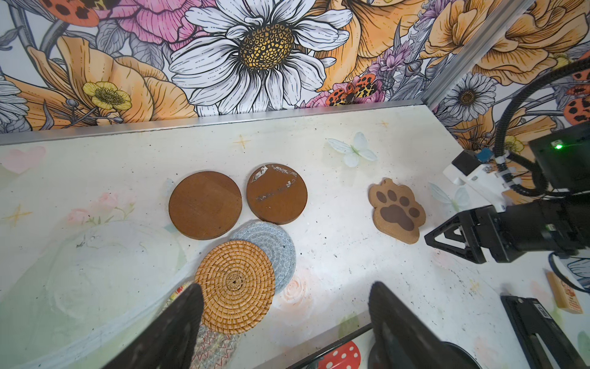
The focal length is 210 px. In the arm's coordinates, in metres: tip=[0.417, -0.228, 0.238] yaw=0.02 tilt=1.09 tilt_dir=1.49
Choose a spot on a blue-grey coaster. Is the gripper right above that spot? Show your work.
Blue-grey coaster: pixel (271, 242)
Spot straight below the gripper: (253, 321)
Error right in the image: about 0.019 m
Error up in the image: about 0.099 m
Image right, in the arm's axes = (cos(yaw), sin(yaw)) = (cos(0.02), sin(0.02)) = (1.000, 0.020)
Image up, in the arm's axes = (-sin(yaw), cos(yaw)) = (-0.020, 1.000)
Move = error right * image right + error up * image up = 0.019 * (1.000, 0.020) + 0.099 * (-0.020, 1.000) = (0.017, 0.099) m
New position = tip + move = (0.417, -0.228) + (0.017, 0.099) = (0.434, -0.129) m
Distance to move = sqrt(0.017^2 + 0.099^2) = 0.100 m
Lined up (within 0.02 m)? 0.100 >= 0.02, so no
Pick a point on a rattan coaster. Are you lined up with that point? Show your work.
Rattan coaster: pixel (235, 286)
Spot straight below the gripper: (253, 321)
Error right in the image: about -0.028 m
Error up in the image: about 0.038 m
Image right, in the arm's axes = (cos(yaw), sin(yaw)) = (cos(0.02), sin(0.02)) = (1.000, 0.020)
Image up, in the arm's axes = (-sin(yaw), cos(yaw)) = (-0.020, 1.000)
Move = error right * image right + error up * image up = -0.028 * (1.000, 0.020) + 0.038 * (-0.020, 1.000) = (-0.029, 0.037) m
New position = tip + move = (0.417, -0.228) + (-0.029, 0.037) = (0.388, -0.191) m
Distance to move = sqrt((-0.029)^2 + 0.037^2) = 0.047 m
Lined up (within 0.02 m)? 0.047 >= 0.02, so no
